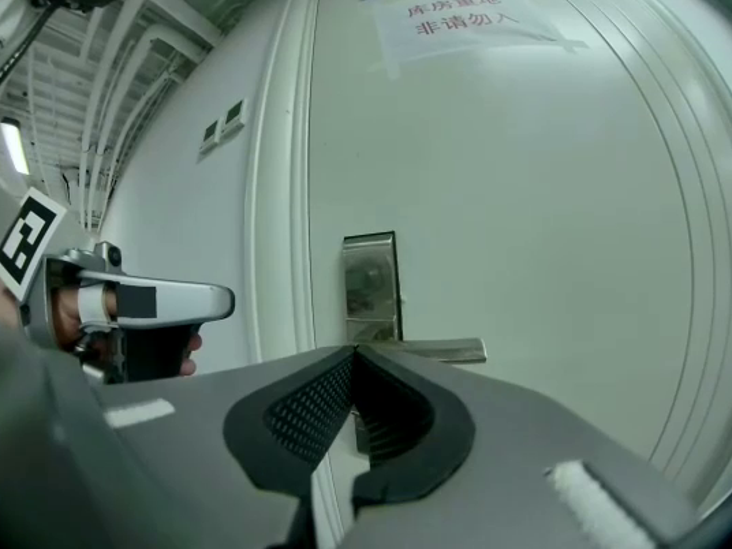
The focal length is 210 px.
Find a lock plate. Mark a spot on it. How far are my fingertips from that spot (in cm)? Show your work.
Where the fingertips would meet: pixel (342, 342), depth: about 10.7 cm
Lock plate: pixel (370, 286), depth: about 24.1 cm
Forward = object depth - fingertip depth = 24.1 - 10.7 = 13.4 cm
Right of the fingertips: about 2.5 cm
Down from the fingertips: about -0.5 cm
Straight-line distance = sqrt(forward^2 + right^2 + down^2) = sqrt(13.4^2 + 2.5^2 + (-0.5)^2) = 13.6 cm
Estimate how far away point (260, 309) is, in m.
0.299
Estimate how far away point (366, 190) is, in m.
0.264
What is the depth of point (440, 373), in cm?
7.2
